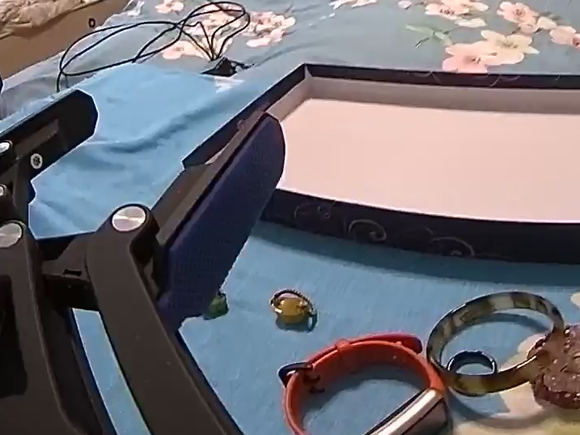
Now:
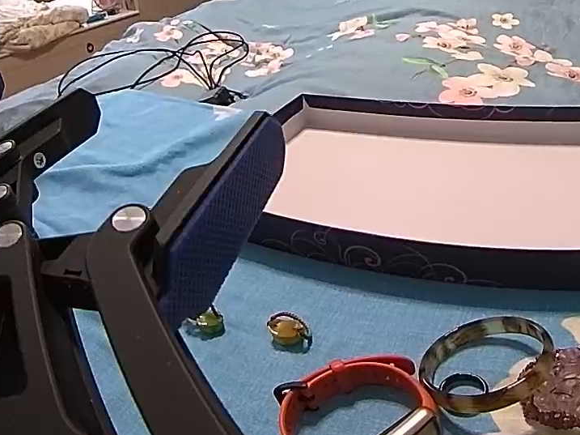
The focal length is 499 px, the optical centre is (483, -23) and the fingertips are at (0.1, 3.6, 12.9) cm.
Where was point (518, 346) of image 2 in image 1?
[528, 322]
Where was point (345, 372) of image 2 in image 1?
[351, 351]
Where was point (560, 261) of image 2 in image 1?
[568, 233]
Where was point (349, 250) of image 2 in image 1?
[353, 224]
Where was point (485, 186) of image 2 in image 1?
[491, 156]
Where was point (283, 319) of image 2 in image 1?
[287, 297]
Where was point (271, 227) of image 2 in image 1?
[274, 202]
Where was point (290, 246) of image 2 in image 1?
[294, 221]
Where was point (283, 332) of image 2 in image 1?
[287, 310]
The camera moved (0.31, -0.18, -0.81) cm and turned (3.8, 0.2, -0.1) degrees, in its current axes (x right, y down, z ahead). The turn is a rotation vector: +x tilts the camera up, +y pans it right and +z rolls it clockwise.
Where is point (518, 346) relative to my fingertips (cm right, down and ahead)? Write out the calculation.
Same point in image 1: (528, 322)
Lens distortion: too large to triangulate
Estimated depth ≈ 19.3 cm
Right of the camera ≈ 1.7 cm
Down from the camera ≈ 17.9 cm
Offset = (right, down, depth) − fingertips = (1.7, 17.9, 19.3) − (0.1, 3.6, 12.9) = (1.6, 14.3, 6.4) cm
Between the fingers? no
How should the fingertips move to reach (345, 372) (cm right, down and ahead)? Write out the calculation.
Same point in image 1: (351, 351)
Lens distortion: too large to triangulate
Estimated depth ≈ 16.2 cm
Right of the camera ≈ -6.1 cm
Down from the camera ≈ 17.4 cm
Offset = (right, down, depth) − fingertips = (-6.1, 17.4, 16.2) − (0.1, 3.6, 12.9) = (-6.2, 13.8, 3.3) cm
Between the fingers? no
